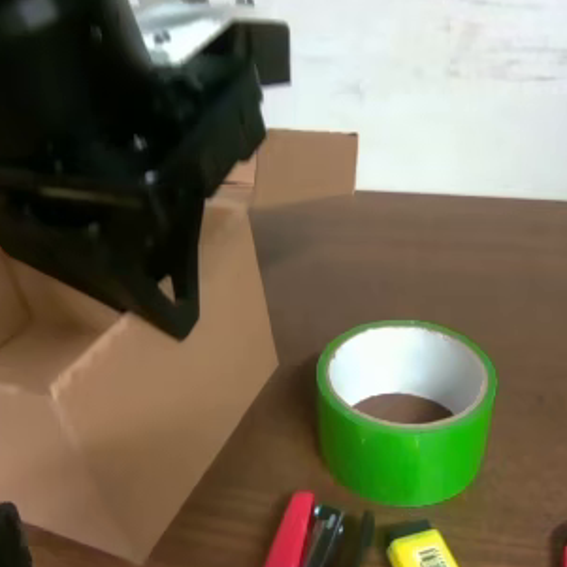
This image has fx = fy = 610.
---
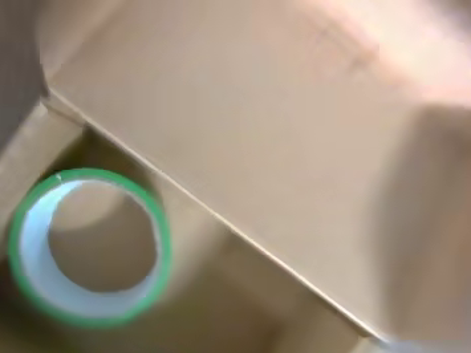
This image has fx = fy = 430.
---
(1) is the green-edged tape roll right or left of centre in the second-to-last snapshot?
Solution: right
